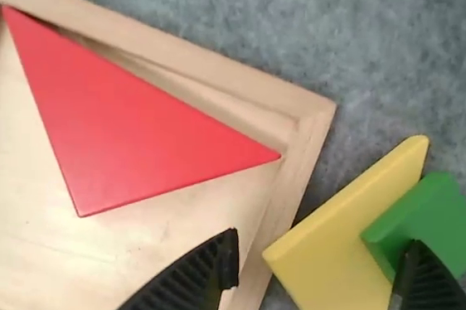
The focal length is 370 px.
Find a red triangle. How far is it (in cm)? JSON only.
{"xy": [128, 142], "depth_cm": 12.1}
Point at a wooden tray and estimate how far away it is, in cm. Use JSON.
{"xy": [67, 268], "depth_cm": 13.1}
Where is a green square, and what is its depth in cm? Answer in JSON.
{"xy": [432, 214], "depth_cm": 12.3}
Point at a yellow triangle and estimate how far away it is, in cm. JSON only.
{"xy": [322, 262], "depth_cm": 12.3}
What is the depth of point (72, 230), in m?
0.130
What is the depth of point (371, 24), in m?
0.128
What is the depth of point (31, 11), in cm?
11.7
